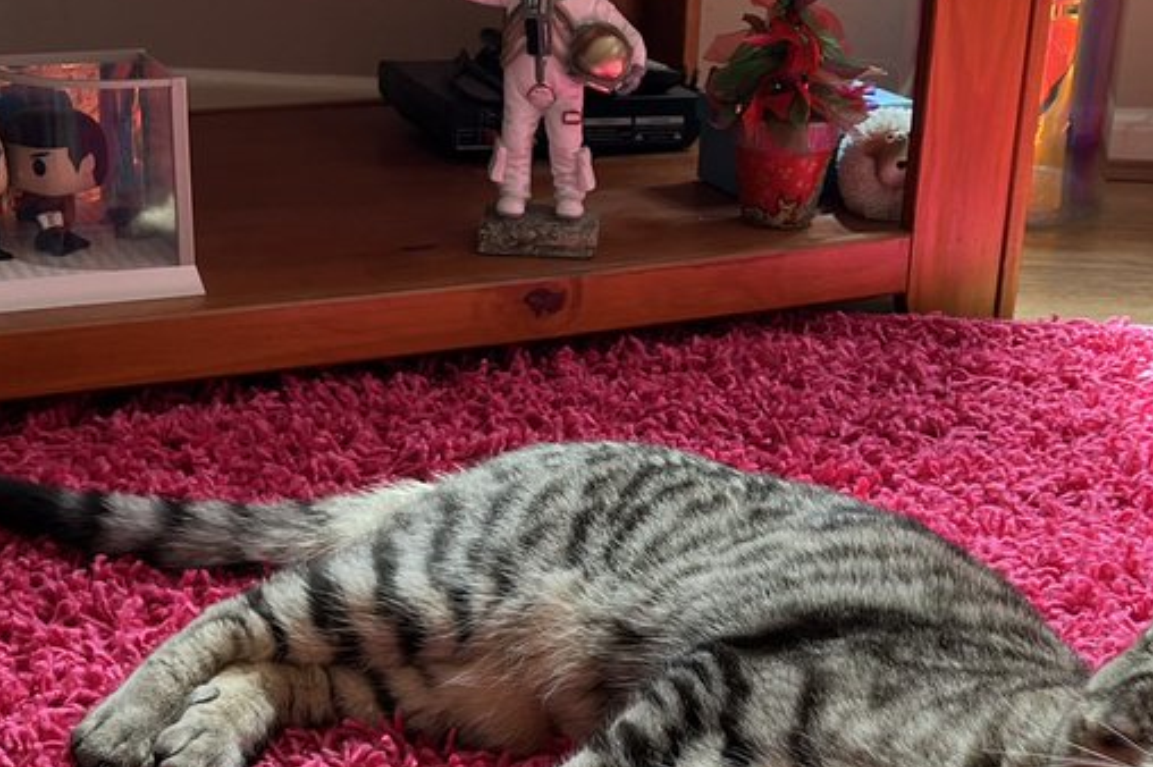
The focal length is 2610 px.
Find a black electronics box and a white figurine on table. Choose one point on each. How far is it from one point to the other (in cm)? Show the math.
Black electronics box: pixel (477, 100), depth ≈ 191.7 cm
White figurine on table: pixel (545, 64), depth ≈ 166.3 cm
Gap across the image ≈ 5.3 cm
Depth gap = 191.7 - 166.3 = 25.4 cm
Distance = √(gap across the image² + depth gap²) = √(5.3² + 25.4²) = 25.9 cm
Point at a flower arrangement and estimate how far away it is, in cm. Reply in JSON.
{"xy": [786, 57], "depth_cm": 173.6}
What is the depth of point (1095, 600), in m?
1.398
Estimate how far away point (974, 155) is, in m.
1.764
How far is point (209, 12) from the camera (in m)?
2.154
